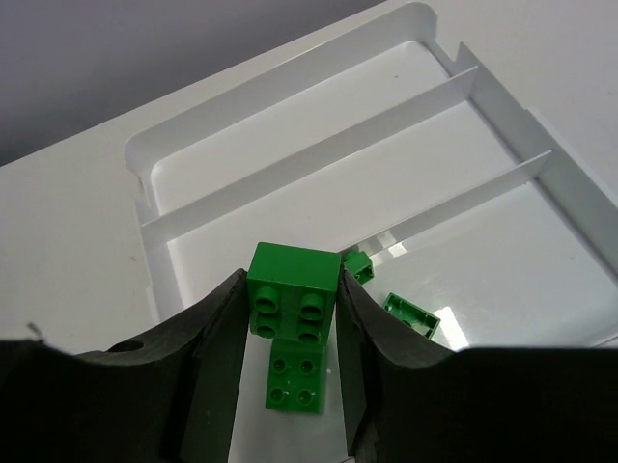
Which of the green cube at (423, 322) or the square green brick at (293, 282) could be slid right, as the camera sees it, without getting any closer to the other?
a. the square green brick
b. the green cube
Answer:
b
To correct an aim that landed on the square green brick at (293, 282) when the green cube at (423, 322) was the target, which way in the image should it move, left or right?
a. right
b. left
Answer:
a
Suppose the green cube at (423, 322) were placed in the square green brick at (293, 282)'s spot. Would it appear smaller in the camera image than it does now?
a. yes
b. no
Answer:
b
